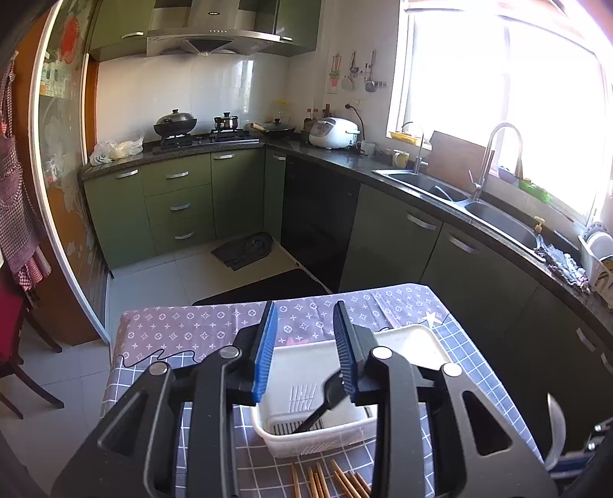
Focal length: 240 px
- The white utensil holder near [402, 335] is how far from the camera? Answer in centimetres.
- 17.1 cm.
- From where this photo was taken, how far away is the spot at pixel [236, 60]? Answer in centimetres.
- 147.4 cm.
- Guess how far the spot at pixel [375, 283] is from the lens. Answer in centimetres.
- 105.7 cm.
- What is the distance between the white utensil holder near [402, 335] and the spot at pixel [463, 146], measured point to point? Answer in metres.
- 1.278 m.
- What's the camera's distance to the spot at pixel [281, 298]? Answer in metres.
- 1.395 m.
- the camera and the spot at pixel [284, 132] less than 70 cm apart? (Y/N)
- N.
